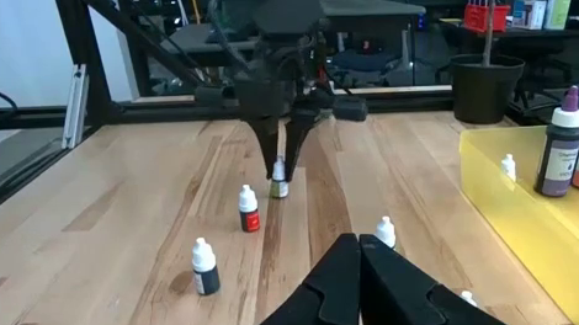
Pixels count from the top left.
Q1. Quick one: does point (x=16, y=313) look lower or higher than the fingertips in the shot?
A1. In the shot, point (x=16, y=313) appears lower than the fingertips.

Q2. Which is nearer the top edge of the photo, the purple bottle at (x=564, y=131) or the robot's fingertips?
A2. The purple bottle at (x=564, y=131) is closer to the top edge than the robot's fingertips.

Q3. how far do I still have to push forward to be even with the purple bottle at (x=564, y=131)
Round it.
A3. The along-axis distance from the fingertips to the purple bottle at (x=564, y=131) works out to 12 inches.

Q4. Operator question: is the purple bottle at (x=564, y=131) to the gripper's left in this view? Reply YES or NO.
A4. NO

